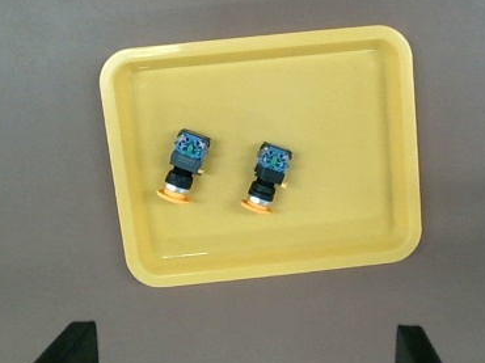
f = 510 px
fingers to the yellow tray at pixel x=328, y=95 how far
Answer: Estimated at 430 mm.
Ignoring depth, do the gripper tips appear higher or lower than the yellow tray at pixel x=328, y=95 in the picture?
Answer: The gripper tips are lower in the picture.
